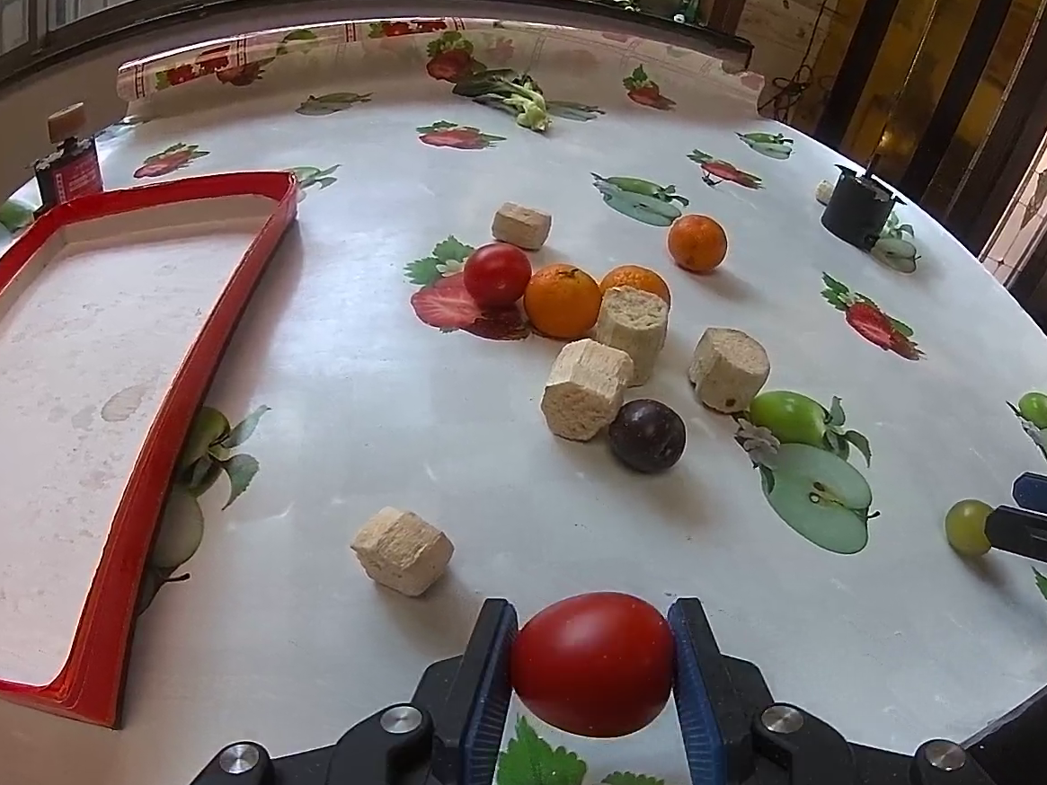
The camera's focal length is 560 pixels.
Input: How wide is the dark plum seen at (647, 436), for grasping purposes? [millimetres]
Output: 27
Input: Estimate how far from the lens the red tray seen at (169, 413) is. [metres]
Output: 0.143
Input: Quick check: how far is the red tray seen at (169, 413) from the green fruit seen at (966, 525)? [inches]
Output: 12.5
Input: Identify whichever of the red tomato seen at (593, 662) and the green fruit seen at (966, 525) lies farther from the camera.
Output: green fruit
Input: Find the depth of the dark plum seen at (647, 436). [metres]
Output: 0.188
